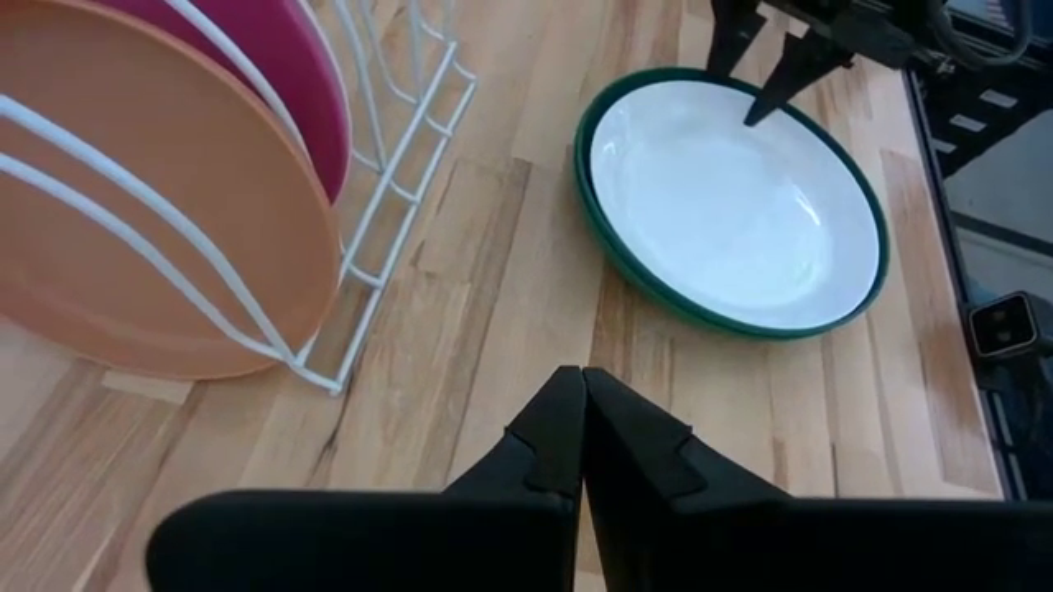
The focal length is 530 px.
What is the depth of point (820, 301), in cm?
38.9
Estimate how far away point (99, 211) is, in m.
0.196
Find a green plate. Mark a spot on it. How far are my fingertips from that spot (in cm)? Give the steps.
Where the fingertips would meet: at (581, 394), depth ≈ 11.0 cm
Green plate: at (869, 295), depth ≈ 38.1 cm
Forward = object depth − fingertip depth = 38.1 − 11.0 = 27.1 cm
Right of the fingertips ≈ 23.3 cm
Down from the fingertips ≈ -2.3 cm
Total distance = √(forward² + right² + down²) = √(27.1² + 23.3² + (-2.3)²) = 35.8 cm
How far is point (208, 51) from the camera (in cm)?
21.8
